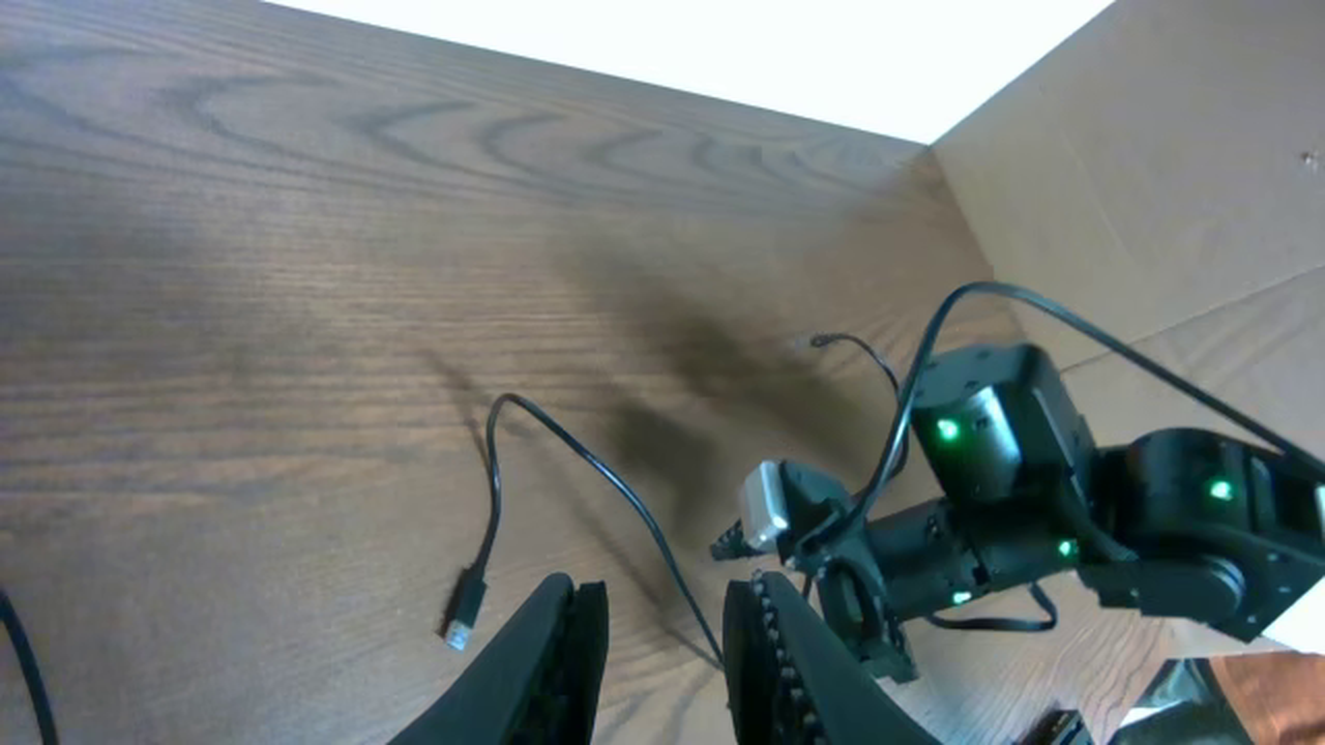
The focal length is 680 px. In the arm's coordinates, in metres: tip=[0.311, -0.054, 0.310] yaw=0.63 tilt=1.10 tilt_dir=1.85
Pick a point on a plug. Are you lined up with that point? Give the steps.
Plug: pixel (466, 599)
Going straight down, the gripper lands at: (292, 721)
Error right in the image ≈ 0.073 m
Error up in the image ≈ 0.067 m
Image right, in the arm's axes = (cos(yaw), sin(yaw)) = (cos(0.63), sin(0.63)) = (0.808, 0.589)
Image up, in the arm's axes = (-sin(yaw), cos(yaw)) = (-0.589, 0.808)
Move = error right × image right + error up × image up = 0.073 × (0.808, 0.589) + 0.067 × (-0.589, 0.808) = (0.020, 0.097) m
Goal = tip + move = (0.311, -0.054) + (0.020, 0.097) = (0.331, 0.043) m
Distance to move = √(0.020² + 0.097²) = 0.099 m
Lined up (within 0.02 m)? 0.099 ≥ 0.02, so no
